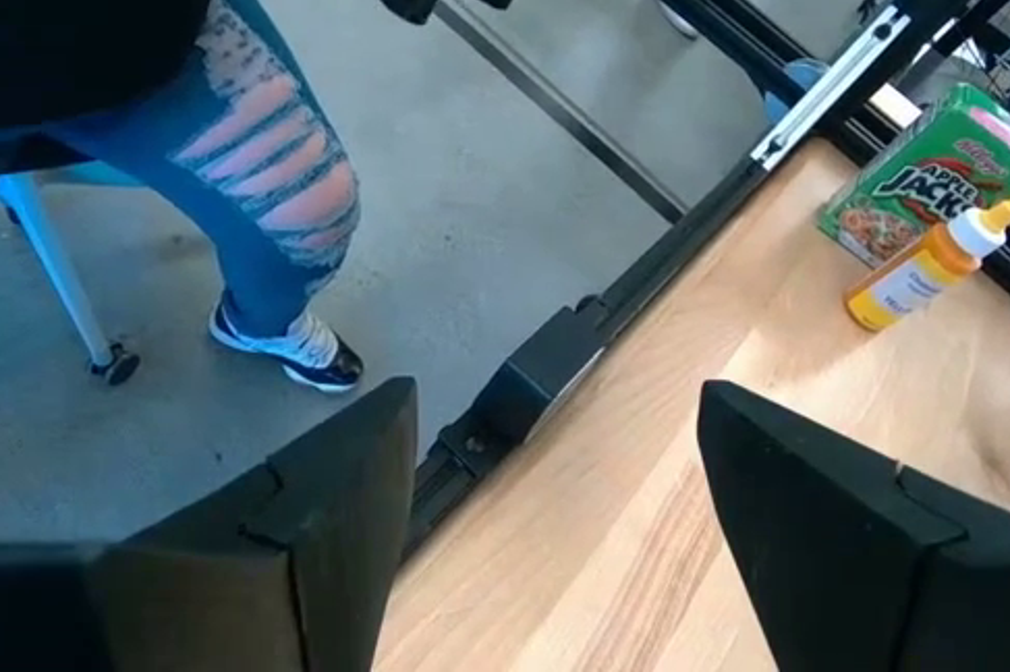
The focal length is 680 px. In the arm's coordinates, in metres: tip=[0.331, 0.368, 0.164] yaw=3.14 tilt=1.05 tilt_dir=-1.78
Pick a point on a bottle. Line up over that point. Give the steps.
Bottle: pixel (936, 260)
Spot straight below the gripper: (364, 631)
Gap right in the picture ≈ 0.306 m
Gap up in the picture ≈ 0.211 m
Picture right, in the arm's axes = (cos(yaw), sin(yaw)) = (cos(3.14), sin(3.14)) = (-1.000, 0.002)
Picture up, in the arm's axes = (-sin(yaw), cos(yaw)) = (-0.002, -1.000)
Move = gap right * picture right + gap up * picture up = 0.306 * (-1.000, 0.002) + 0.211 * (-0.002, -1.000) = (-0.306, -0.210) m
Goal = tip + move = (0.331, 0.368) + (-0.306, -0.210) = (0.025, 0.158) m
Length of the move = sqrt((-0.306)^2 + (-0.210)^2) = 0.371 m
Lined up already (within 0.02 m)? 0.371 >= 0.02, so no
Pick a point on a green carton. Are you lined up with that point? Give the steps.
Green carton: pixel (965, 160)
Spot straight below the gripper: (364, 631)
Gap right in the picture ≈ 0.326 m
Gap up in the picture ≈ 0.273 m
Picture right, in the arm's axes = (cos(yaw), sin(yaw)) = (cos(3.14), sin(3.14)) = (-1.000, 0.002)
Picture up, in the arm's axes = (-sin(yaw), cos(yaw)) = (-0.002, -1.000)
Move = gap right * picture right + gap up * picture up = 0.326 * (-1.000, 0.002) + 0.273 * (-0.002, -1.000) = (-0.327, -0.272) m
Goal = tip + move = (0.331, 0.368) + (-0.327, -0.272) = (0.004, 0.096) m
Length of the move = sqrt((-0.327)^2 + (-0.272)^2) = 0.425 m
Lined up (within 0.02 m)? 0.425 >= 0.02, so no
